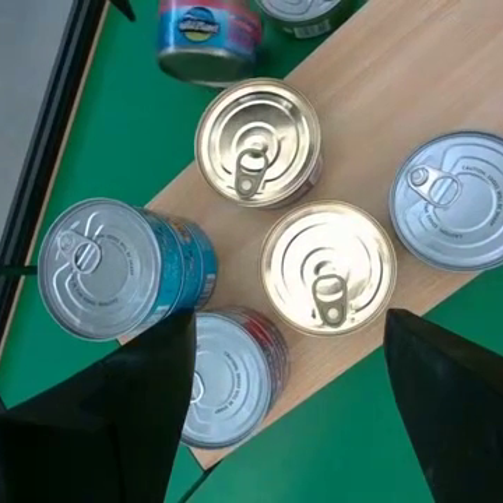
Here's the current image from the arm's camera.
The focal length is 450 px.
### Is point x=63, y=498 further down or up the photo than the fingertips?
down

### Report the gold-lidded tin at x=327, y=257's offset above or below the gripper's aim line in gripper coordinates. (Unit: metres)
down 0.043 m

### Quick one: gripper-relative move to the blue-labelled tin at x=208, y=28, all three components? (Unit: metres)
left 0.036 m, up 0.098 m and forward 0.260 m

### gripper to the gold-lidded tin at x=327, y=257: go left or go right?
right

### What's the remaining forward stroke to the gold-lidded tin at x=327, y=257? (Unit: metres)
0.170 m

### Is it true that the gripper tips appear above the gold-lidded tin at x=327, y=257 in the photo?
no

